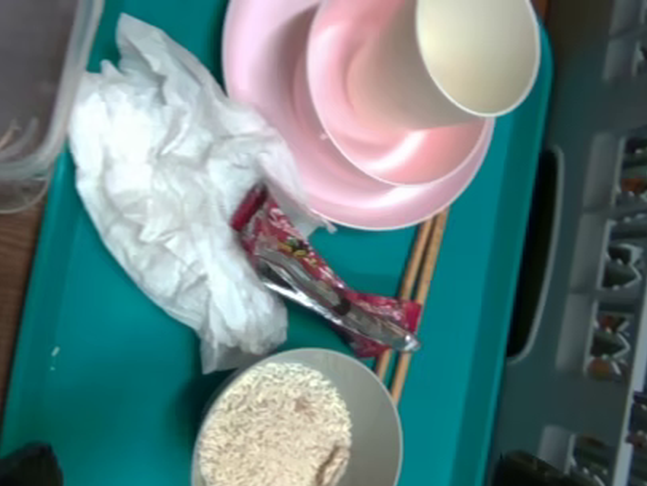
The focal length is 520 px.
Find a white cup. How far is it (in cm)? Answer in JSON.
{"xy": [445, 70], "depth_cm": 25.5}
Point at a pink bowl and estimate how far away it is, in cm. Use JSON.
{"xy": [407, 156], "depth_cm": 33.2}
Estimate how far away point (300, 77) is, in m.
0.289
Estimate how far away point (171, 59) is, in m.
0.264
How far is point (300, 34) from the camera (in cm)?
30.9
